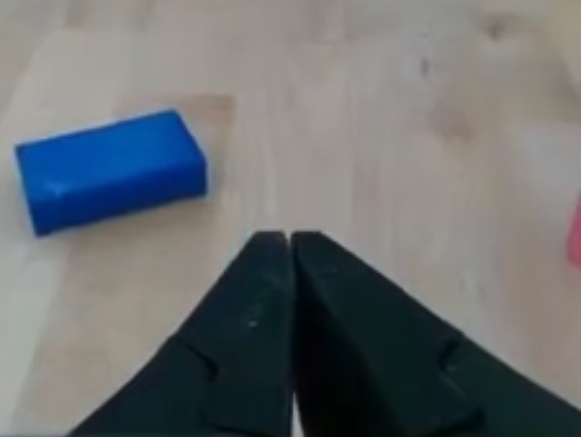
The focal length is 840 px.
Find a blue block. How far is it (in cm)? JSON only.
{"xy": [122, 168], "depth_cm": 28.4}
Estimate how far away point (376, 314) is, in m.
0.080
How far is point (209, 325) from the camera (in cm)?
7.8
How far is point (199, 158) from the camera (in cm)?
28.9
